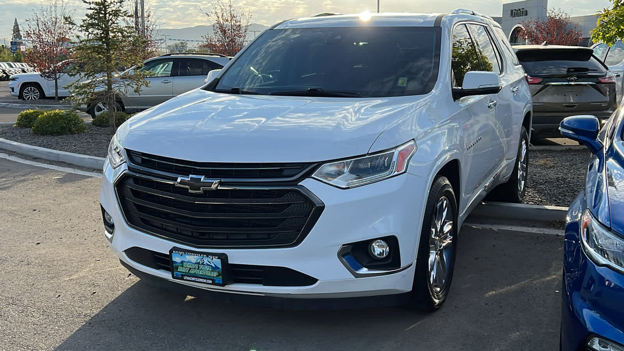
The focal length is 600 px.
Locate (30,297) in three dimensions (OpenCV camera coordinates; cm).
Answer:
(-190, 83, 407)

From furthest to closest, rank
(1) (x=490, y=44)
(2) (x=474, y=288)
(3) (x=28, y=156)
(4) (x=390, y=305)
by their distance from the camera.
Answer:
(3) (x=28, y=156) > (1) (x=490, y=44) > (2) (x=474, y=288) > (4) (x=390, y=305)

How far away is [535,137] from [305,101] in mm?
6294

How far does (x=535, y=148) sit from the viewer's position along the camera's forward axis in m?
9.48

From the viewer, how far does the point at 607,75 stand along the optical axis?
29.2 feet

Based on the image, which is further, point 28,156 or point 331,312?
point 28,156

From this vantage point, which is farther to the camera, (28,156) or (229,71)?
(28,156)

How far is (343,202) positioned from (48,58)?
19.2 m

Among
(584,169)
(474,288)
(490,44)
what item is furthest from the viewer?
(584,169)

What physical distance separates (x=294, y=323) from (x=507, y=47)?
4108 millimetres

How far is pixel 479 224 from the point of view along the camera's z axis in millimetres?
5770

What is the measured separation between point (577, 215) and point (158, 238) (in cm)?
223

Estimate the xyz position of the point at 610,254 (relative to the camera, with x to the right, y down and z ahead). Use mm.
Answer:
(1214, 320, 2455)

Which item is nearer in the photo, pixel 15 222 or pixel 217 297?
pixel 217 297

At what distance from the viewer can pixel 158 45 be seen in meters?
25.1

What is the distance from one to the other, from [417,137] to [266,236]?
3.37 feet

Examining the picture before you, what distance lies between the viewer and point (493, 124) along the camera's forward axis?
4984 mm

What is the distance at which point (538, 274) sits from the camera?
4.48 metres

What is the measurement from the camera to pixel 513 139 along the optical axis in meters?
5.72

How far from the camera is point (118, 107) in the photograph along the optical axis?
14188mm

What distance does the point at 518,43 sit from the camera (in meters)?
36.7

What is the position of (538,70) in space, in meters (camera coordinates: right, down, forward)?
(3.39, -1.58, 9.02)

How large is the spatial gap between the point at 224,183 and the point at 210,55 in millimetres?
12291
